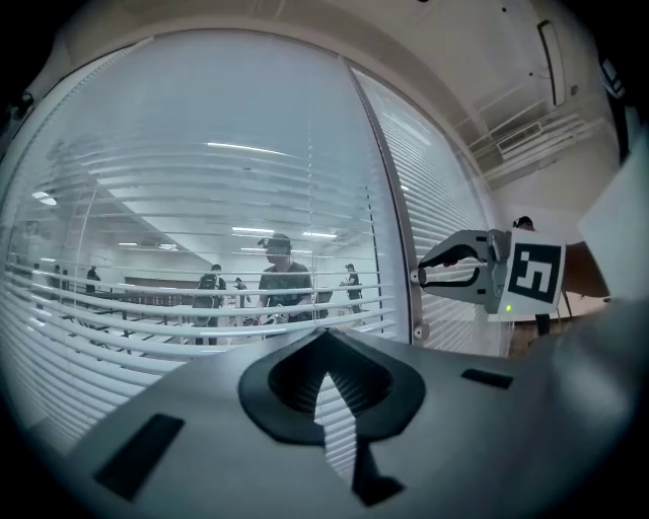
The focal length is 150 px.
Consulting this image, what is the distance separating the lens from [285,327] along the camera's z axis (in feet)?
0.55

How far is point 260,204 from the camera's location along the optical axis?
17.9 cm

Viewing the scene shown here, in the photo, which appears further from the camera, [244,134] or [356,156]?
[356,156]

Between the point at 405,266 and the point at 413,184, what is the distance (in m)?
0.23

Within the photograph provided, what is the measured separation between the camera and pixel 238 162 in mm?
174

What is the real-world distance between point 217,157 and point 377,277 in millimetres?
297

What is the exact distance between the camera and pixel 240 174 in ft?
0.57

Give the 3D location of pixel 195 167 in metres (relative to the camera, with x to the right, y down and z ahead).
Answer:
(-0.170, -0.118, 0.147)

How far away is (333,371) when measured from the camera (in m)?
0.10

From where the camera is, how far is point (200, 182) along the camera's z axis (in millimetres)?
149

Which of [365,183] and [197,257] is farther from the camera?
[365,183]

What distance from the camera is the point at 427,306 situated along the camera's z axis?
27.2cm

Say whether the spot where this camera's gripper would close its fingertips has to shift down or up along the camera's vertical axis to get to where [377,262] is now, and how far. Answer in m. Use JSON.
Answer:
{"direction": "up", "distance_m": 0.046}

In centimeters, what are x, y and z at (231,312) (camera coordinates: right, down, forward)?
(-10.2, 6.0, 14.7)

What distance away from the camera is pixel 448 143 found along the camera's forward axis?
74.7 cm

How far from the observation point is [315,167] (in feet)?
0.74

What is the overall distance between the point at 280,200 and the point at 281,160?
70 millimetres

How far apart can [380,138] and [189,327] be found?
0.49 m

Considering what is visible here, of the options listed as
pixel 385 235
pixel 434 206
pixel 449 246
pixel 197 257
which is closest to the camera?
pixel 197 257

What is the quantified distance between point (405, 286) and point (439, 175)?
1.669 feet

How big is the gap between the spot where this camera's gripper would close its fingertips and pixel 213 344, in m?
0.14

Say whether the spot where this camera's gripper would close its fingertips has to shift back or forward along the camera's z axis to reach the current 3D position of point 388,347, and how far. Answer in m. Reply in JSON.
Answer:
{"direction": "back", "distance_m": 0.035}

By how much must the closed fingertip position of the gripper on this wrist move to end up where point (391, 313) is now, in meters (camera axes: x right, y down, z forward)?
(0.104, 0.041, 0.127)

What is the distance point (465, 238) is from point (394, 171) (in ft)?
0.68

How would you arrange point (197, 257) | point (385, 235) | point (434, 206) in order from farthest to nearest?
point (434, 206) → point (385, 235) → point (197, 257)

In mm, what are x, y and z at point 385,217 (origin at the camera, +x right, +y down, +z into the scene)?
(111, -74, 266)

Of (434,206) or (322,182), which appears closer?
(322,182)
